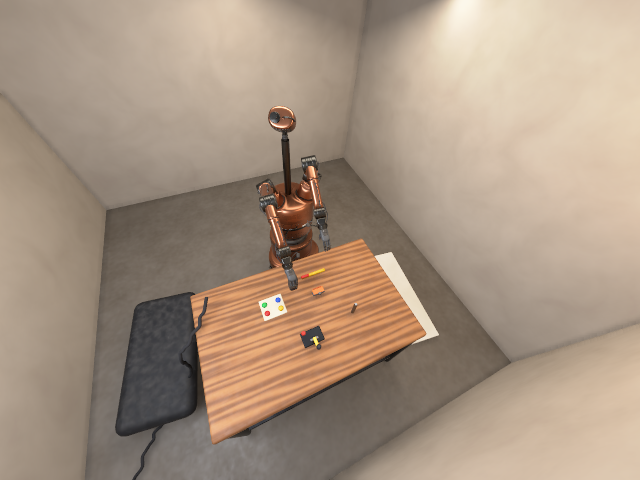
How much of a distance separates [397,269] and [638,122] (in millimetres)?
1843

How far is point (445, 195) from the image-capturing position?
2.272m

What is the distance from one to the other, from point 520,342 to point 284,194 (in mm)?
2258

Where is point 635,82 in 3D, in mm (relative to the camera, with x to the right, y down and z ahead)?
(1431, -714, 1115)

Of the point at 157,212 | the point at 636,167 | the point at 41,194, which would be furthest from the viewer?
the point at 157,212

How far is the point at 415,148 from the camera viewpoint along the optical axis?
2438 mm

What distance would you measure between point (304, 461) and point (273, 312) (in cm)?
108.4

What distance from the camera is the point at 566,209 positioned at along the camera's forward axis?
1.481 meters

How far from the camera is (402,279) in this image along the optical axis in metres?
2.565

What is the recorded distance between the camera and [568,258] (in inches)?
60.83

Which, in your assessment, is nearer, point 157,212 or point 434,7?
point 434,7

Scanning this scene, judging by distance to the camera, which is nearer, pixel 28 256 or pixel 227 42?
pixel 28 256

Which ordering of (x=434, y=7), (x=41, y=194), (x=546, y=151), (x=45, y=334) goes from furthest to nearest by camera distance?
(x=41, y=194), (x=434, y=7), (x=45, y=334), (x=546, y=151)

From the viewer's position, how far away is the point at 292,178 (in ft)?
11.421

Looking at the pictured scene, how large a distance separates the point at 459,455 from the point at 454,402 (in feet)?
3.550

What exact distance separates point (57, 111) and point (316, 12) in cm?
247.4

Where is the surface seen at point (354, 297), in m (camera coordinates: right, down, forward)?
(0.232, 0.386, 1.651)

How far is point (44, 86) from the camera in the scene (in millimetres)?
1972

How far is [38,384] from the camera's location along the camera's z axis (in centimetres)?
147.4

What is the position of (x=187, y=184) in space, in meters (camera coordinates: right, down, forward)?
(-1.678, -0.703, 3.114)

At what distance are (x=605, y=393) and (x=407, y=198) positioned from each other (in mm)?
2176

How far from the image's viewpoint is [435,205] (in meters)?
2.419

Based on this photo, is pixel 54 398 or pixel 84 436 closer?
pixel 54 398
